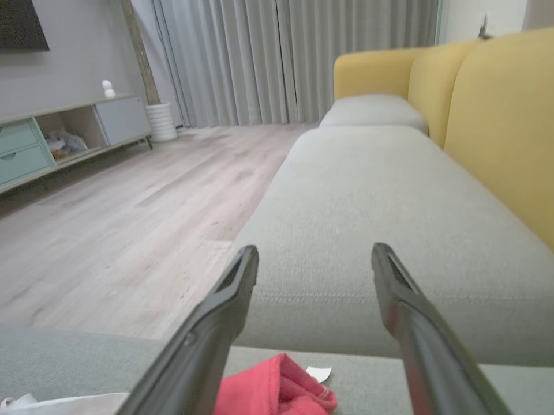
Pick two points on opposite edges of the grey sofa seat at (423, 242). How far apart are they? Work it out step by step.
Real size ≈ 53.5 cm
Edge pixels: (241, 231), (550, 251)
Size in the image = √((550 - 241)² + (251 - 231)²) = 310 px
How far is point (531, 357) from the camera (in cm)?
39.0
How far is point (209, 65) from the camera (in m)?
3.183
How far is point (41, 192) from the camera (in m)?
1.863
